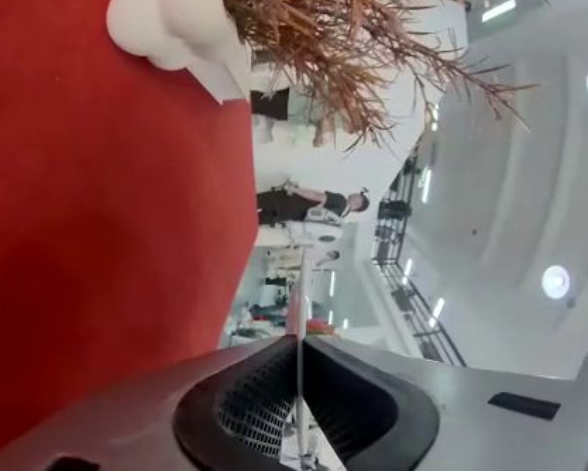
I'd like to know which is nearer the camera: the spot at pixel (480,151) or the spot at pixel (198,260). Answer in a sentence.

The nearer one is the spot at pixel (198,260).

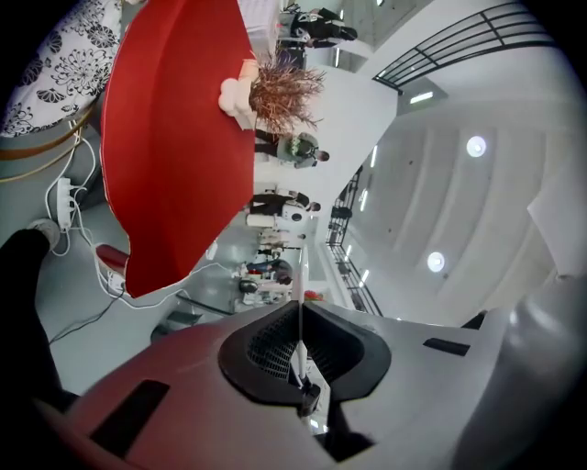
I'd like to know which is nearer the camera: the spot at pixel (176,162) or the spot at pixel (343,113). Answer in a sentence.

The nearer one is the spot at pixel (176,162).

